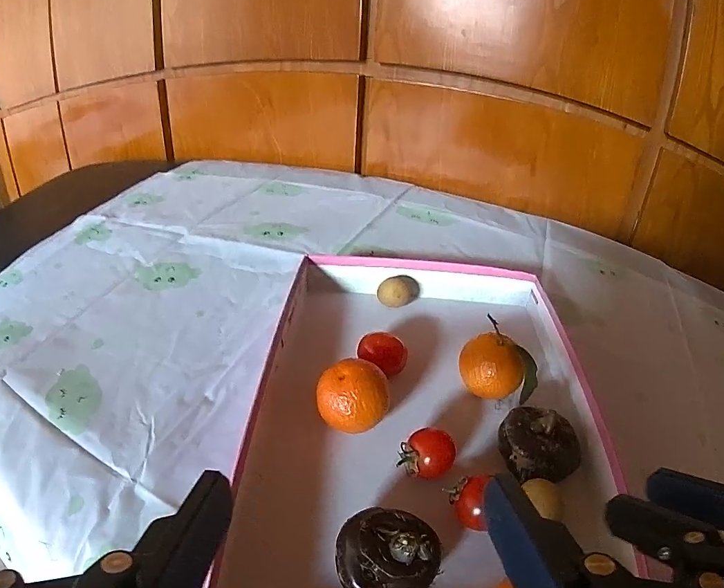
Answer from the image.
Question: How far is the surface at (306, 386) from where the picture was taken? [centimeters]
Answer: 25.2 centimeters

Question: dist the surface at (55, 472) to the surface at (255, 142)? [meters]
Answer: 0.572 meters

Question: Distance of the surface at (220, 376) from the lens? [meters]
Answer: 0.261 meters

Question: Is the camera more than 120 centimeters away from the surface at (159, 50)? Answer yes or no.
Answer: No

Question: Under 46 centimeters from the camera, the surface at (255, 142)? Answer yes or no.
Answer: No

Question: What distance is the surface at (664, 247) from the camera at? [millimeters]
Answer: 472 millimeters

